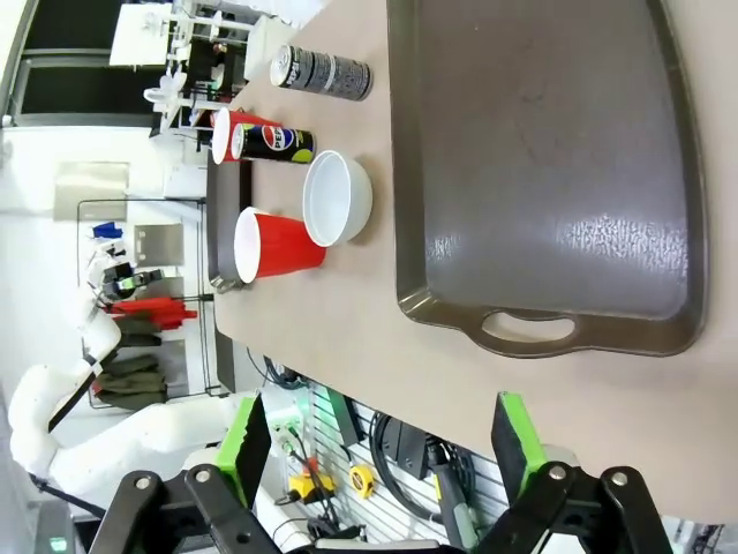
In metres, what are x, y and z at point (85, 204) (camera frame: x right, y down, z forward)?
(-2.703, -0.759, 3.221)

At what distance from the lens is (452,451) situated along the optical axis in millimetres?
570

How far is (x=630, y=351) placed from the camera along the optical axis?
0.228 meters

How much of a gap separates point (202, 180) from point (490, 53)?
4039 millimetres

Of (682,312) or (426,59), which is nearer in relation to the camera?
(682,312)

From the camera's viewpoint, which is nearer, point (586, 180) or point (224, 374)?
point (586, 180)

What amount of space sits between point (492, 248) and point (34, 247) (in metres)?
4.165

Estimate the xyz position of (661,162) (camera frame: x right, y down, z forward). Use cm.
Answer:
(18.9, -8.1, 22.2)

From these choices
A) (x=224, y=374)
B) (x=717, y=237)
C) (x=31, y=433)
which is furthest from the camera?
(x=224, y=374)

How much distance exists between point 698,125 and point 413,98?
282 mm

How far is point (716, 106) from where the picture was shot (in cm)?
18.2

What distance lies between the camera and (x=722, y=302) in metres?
0.196

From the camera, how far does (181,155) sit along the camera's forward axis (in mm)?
3759

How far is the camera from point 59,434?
3.080 m

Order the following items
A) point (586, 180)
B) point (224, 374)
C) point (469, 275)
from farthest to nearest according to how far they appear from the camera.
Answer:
point (224, 374)
point (469, 275)
point (586, 180)

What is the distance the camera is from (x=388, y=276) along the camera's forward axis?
47.3 cm

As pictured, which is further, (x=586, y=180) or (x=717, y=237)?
(x=586, y=180)

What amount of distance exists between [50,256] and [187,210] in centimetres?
147.0

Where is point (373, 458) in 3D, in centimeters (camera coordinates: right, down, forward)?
(-0.3, 32.2, 73.8)

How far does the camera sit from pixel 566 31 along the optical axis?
26.1 cm

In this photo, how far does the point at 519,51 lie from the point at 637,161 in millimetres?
141

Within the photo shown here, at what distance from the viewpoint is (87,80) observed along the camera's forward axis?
10.083 ft

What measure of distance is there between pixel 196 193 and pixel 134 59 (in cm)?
175.6
